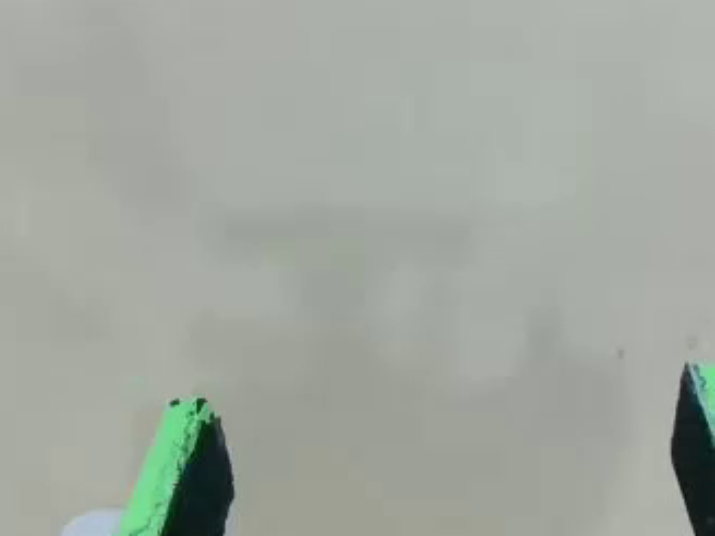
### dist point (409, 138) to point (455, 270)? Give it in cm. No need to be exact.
I get 4 centimetres.

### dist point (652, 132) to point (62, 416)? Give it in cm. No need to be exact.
I get 21 centimetres.

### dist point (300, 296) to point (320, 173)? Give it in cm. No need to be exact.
I get 4 centimetres.

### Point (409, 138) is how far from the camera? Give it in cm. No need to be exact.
It's 25 centimetres away.

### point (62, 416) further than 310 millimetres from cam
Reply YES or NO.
NO

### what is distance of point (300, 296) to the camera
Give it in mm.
It's roughly 241 millimetres from the lens.

